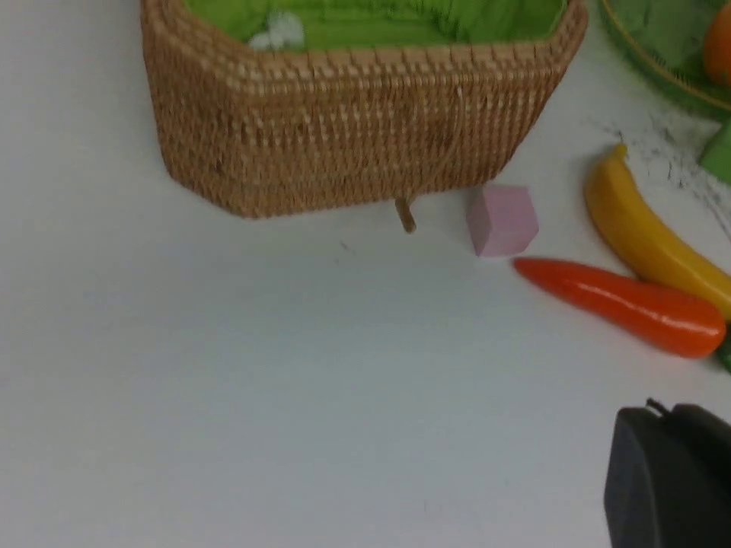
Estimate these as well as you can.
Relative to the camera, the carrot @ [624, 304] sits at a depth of 46 centimetres.
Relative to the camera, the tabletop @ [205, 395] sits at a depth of 41 centimetres.
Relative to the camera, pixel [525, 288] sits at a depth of 49 centimetres.
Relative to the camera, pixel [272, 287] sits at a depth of 45 centimetres.
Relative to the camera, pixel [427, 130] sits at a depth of 42 centimetres.
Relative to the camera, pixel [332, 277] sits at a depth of 46 centimetres.
